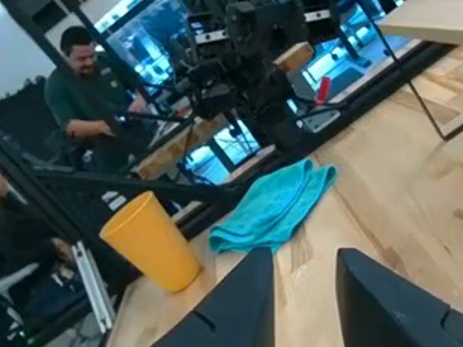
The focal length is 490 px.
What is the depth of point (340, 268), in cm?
10.4
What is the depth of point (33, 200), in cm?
74.8
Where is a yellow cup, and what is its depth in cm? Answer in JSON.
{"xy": [140, 232], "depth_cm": 60.8}
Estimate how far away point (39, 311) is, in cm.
85.5
